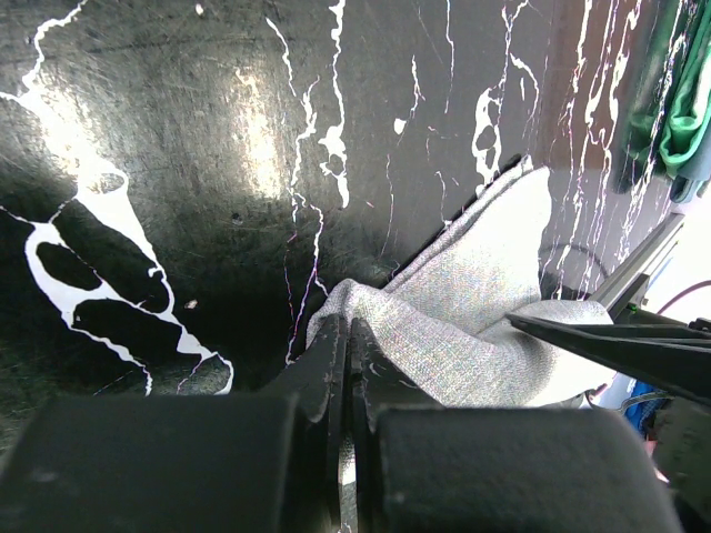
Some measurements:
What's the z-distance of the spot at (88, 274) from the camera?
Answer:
0.10 metres
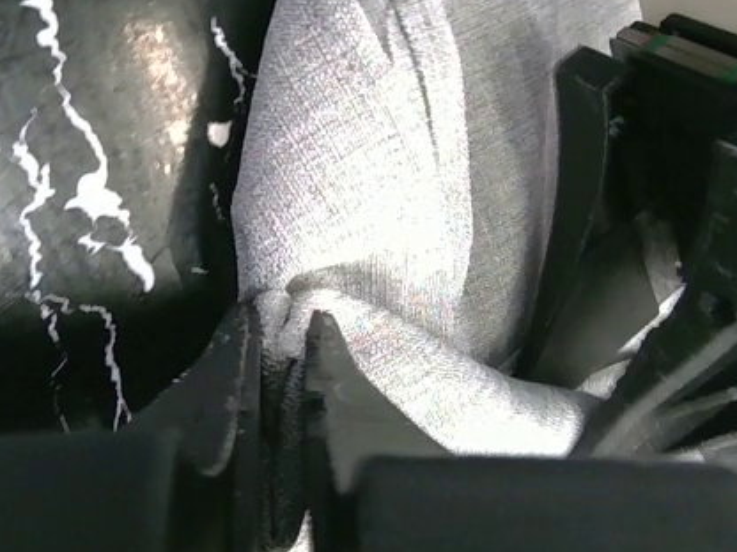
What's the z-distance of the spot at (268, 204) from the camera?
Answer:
0.14 metres
